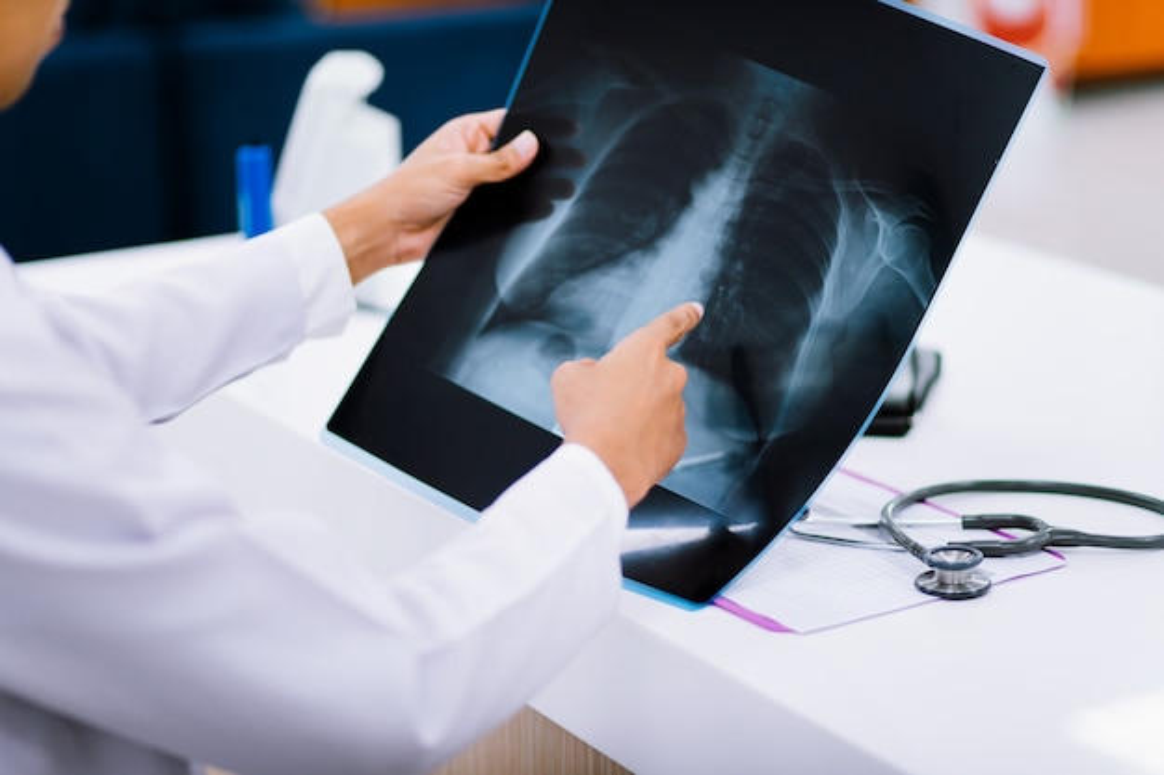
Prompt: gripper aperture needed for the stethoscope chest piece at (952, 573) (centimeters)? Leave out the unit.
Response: 4.6

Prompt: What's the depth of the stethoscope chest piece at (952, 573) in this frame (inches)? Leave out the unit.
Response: 66.1

